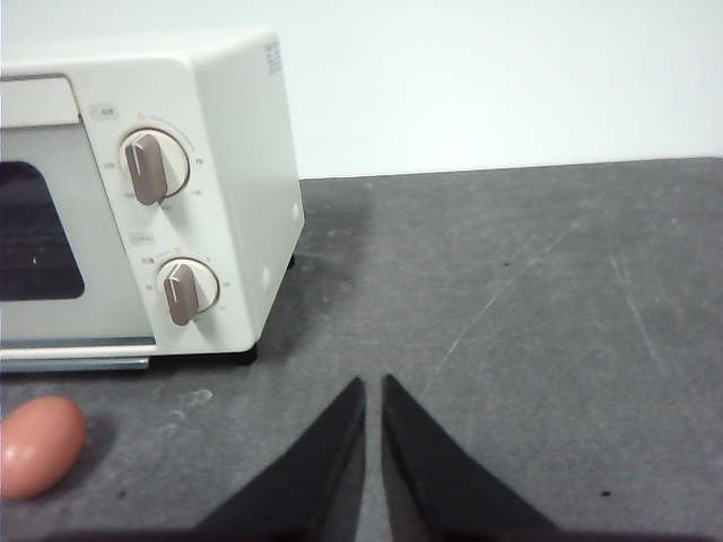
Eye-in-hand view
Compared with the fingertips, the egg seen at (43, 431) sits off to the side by seventeen centimetres to the left.
